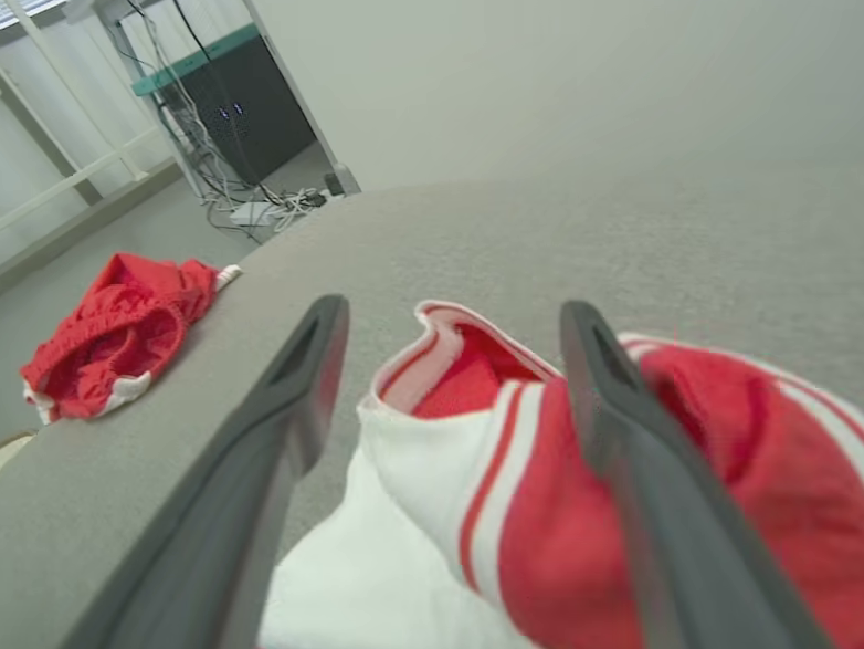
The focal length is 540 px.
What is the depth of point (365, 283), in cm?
40.0
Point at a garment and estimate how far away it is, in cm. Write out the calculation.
Location: (120, 336)
Opposite edges: (46, 424), (177, 265)
Span in the image = √((177 - 46)² + (424 - 265)²) = 206 px
Real span ≈ 15.3 cm
Distance = focal length × real span / span in the image = 540 × 15.3 / 206 = 40.1 cm
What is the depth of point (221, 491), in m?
0.066
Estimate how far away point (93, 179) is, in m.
2.991
